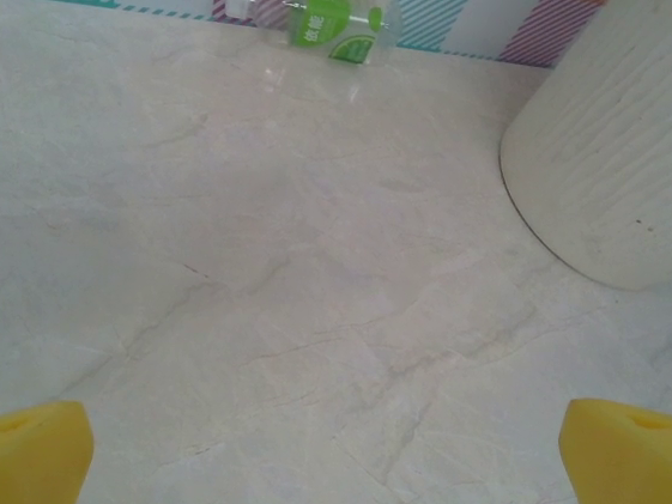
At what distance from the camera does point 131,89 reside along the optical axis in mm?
366

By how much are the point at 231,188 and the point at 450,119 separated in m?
0.250

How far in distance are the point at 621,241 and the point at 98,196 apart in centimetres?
39.2

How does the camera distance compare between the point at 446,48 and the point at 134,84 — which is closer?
the point at 134,84

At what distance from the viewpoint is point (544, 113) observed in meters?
0.406

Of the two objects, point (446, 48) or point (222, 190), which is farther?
point (446, 48)

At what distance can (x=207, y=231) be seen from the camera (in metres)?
0.330

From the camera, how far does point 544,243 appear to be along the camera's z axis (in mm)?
437

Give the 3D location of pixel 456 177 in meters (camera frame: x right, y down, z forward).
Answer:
(0.113, -0.070, 0.444)

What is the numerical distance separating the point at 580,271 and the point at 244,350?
1.029 feet

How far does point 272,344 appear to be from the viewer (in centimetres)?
30.8

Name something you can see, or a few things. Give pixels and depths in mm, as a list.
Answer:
- green-labelled bottle [334,13]: 412 mm
- bin [616,139]: 339 mm

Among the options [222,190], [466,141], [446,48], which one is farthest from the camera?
[446,48]

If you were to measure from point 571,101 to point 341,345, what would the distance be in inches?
10.28

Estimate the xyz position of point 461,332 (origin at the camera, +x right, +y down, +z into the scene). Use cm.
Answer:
(9.6, 6.1, 36.4)

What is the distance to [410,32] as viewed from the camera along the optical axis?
0.520 metres

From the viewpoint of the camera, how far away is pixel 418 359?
34.0 centimetres

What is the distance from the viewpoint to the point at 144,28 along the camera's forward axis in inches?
15.76
